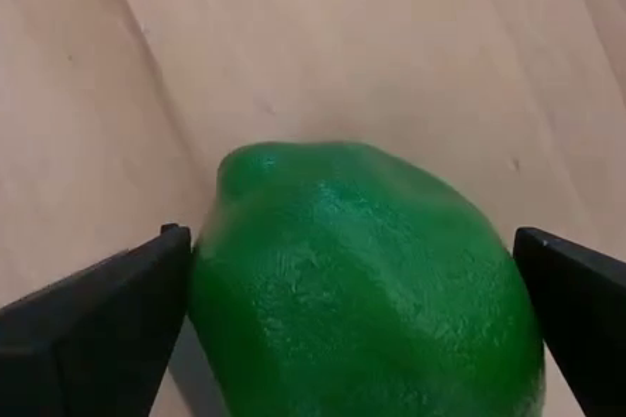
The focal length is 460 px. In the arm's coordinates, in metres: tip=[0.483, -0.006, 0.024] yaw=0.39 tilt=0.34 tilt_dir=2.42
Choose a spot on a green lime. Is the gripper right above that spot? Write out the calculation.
Green lime: at (363, 282)
Going straight down, the gripper lands at: (362, 244)
Error right in the picture ≈ 0.003 m
Error up in the picture ≈ 0.001 m
Picture right, in the arm's axes = (cos(yaw), sin(yaw)) = (cos(0.39), sin(0.39)) = (0.925, 0.380)
Picture up, in the arm's axes = (-sin(yaw), cos(yaw)) = (-0.380, 0.925)
Move = error right · picture right + error up · picture up = 0.003 · (0.925, 0.380) + 0.001 · (-0.380, 0.925) = (0.002, 0.002) m
Goal = tip + move = (0.483, -0.006) + (0.002, 0.002) = (0.485, -0.004) m
Distance to move = √(0.002² + 0.002²) = 0.003 m
Lined up (within 0.02 m)? 0.003 < 0.02, so yes
